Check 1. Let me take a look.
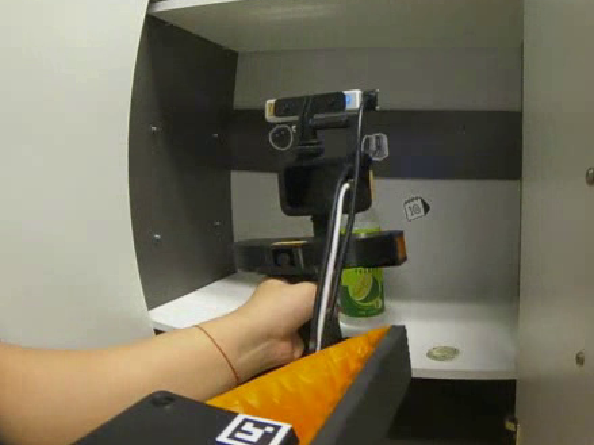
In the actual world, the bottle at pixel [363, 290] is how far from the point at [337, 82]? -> 39.9 cm
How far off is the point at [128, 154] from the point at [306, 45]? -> 36.9 cm
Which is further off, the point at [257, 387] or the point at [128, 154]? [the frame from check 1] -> the point at [128, 154]
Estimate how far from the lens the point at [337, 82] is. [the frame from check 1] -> 71.7 cm
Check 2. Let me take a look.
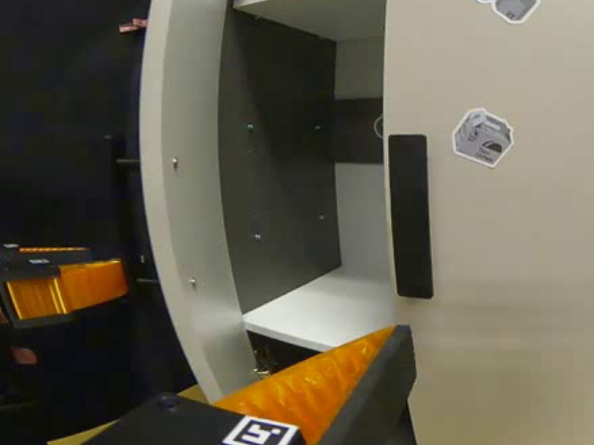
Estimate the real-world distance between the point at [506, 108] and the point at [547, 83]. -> 3.9 cm
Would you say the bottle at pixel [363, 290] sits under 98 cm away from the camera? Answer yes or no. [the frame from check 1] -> yes
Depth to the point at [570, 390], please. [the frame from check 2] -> 31.5 cm
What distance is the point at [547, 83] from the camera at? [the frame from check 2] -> 26.0 cm
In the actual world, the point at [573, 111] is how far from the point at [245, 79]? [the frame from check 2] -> 41.4 cm
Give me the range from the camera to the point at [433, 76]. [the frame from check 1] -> 65.2 cm
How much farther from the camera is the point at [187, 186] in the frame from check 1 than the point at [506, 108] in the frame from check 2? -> 41.0 cm
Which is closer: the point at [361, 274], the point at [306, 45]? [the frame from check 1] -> the point at [361, 274]
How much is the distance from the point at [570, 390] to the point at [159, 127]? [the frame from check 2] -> 46.6 cm
